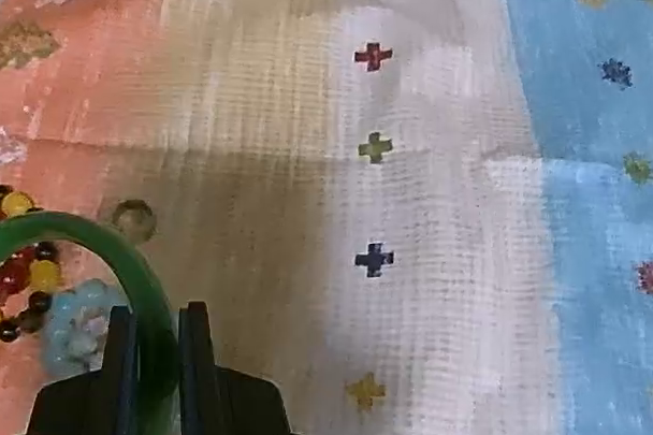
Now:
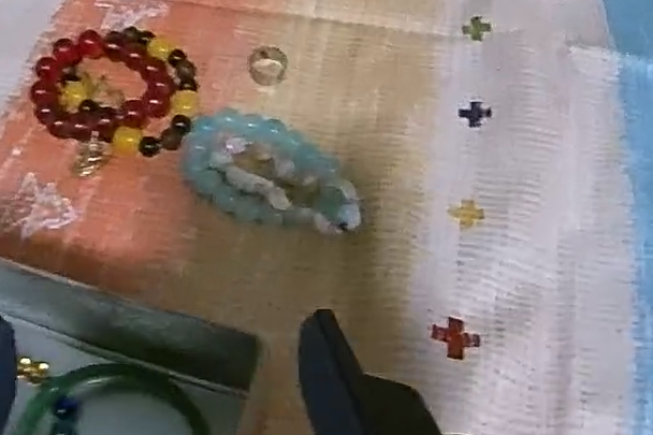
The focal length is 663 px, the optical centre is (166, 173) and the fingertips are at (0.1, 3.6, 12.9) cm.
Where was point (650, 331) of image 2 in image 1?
out of view
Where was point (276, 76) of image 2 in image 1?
[144, 234]
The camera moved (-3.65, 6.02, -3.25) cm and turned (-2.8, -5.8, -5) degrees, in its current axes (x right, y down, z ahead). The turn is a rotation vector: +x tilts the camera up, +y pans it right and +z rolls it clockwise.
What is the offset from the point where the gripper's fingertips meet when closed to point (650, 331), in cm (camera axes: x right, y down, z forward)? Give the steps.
In image 1: out of view, so can't triangulate
Depth ≈ 21.3 cm
Right of the camera ≈ 19.9 cm
Down from the camera ≈ 6.5 cm
From the fingertips = (right, down, depth) - fingertips = (19.9, 6.5, 21.3) - (0.1, 3.6, 12.9) = (19.8, 2.9, 8.4) cm
If I closed now, would that point be between the fingertips? no
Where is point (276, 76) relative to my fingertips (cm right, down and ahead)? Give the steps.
In image 1: (144, 234)
Lens distortion: small
Corrected for the turn = (144, 234) rotated by (2.8, 5.8, 5) degrees = (207, 202)
Shift in y = 202 - 76 = 126 px
Pixels from centre = 202 - 173 = 29 px
Depth = (focal length · move down - pixels from centre · move ahead) / shift = (663 · 6.02 - 29 · (-3.25)) / 126 = (3991.26 - (-94.25)) / 126 = 4085.51 / 126 = 32.4 cm
Right of the camera = (x - centre x) · depth / focal length = (276 - 166) · 32.4 / 663 = 5.4 cm
Down from the camera = (y - centre y) · depth / focal length = (76 - 173) · 32.4 / 663 = -4.7 cm
From the fingertips = (right, down, depth) - fingertips = (5.4, -4.7, 32.4) - (0.1, 3.6, 12.9) = (5.3, -8.3, 19.5) cm
If I closed now, would that point be between the fingertips? no
